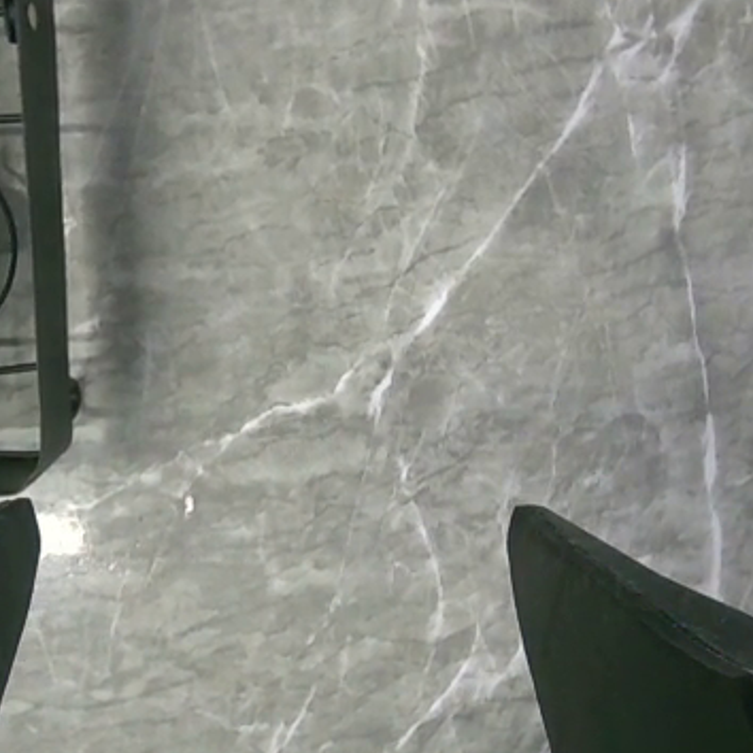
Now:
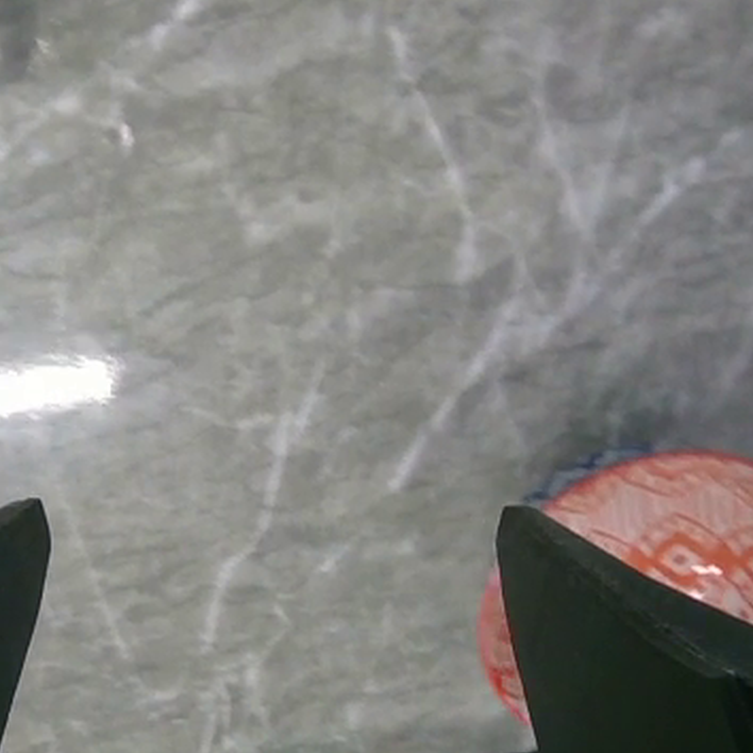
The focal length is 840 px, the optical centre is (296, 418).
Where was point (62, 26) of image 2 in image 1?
[157, 425]
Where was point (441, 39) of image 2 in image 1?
[434, 469]
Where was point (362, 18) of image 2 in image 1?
[379, 448]
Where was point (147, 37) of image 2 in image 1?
[218, 440]
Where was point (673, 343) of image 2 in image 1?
hidden
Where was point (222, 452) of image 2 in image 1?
[223, 748]
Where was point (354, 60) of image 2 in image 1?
[369, 476]
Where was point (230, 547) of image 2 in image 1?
out of view
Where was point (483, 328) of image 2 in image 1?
[444, 677]
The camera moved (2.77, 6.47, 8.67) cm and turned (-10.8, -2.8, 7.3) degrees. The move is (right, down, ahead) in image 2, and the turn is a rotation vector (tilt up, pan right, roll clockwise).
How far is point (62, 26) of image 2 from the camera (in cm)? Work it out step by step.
In image 1: (157, 425)
Lens distortion: small
Corrected for the turn = (157, 425) rotated by (10.8, 2.8, -7.3) degrees = (189, 281)
Parallax in y = 281 - 26 = 255 px
Pixels from centre = 281 - 418 = -137 px
Depth = (focal length · move down - pixels from centre · move ahead) / parallax = (840 · 6.47 - (-137) · 8.67) / 255 = (5434.8 - (-1187.79)) / 255 = 6622.59 / 255 = 26.0 cm
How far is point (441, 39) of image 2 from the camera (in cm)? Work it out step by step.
In image 1: (434, 469)
Lens distortion: small
Corrected for the turn = (434, 469) rotated by (10.8, 2.8, -7.3) degrees = (473, 289)
Parallax in y = 289 - 39 = 250 px
Pixels from centre = 289 - 418 = -129 px
Depth = (focal length · move down - pixels from centre · move ahead) / parallax = (840 · 6.47 - (-129) · 8.67) / 250 = (5434.8 - (-1118.43)) / 250 = 6553.23 / 250 = 26.2 cm
